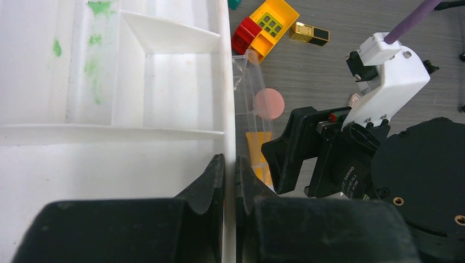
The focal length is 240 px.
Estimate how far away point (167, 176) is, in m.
0.168
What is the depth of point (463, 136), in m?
0.113
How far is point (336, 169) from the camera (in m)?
0.211
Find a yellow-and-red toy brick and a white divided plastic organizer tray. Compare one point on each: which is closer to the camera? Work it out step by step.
Yellow-and-red toy brick: pixel (275, 16), depth ≈ 45.7 cm
White divided plastic organizer tray: pixel (117, 98), depth ≈ 16.4 cm
Depths: 16.4 < 45.7
Answer: white divided plastic organizer tray
